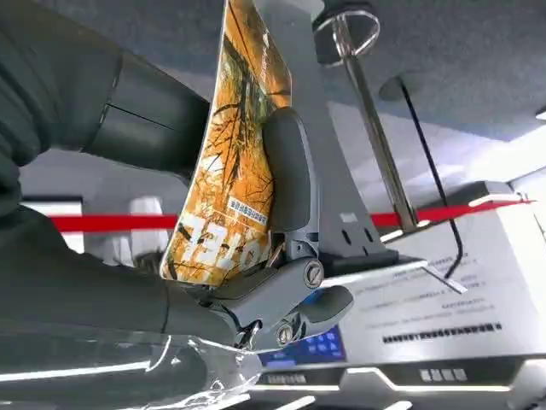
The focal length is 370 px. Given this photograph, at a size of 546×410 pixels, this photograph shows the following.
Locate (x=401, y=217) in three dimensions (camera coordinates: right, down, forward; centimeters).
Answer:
(47.2, 4.6, 135.0)

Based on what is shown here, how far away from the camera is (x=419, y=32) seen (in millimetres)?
1814

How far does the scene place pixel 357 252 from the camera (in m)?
1.049

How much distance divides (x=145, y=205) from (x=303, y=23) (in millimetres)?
2079

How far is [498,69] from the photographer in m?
2.349

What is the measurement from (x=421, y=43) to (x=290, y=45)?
0.929 metres

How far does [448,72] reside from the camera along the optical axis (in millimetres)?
2230

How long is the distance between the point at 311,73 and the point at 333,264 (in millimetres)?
755

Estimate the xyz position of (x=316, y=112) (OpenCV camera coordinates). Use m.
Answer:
(0.152, -0.326, 1.301)

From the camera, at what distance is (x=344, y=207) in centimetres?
113.3

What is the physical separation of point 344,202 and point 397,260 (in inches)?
9.42

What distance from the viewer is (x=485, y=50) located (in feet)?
6.911

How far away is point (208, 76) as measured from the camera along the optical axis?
68.94 inches

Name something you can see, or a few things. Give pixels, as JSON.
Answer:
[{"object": "yellow-orange printed card", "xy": [226, 154]}]

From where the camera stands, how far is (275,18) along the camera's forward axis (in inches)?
53.17
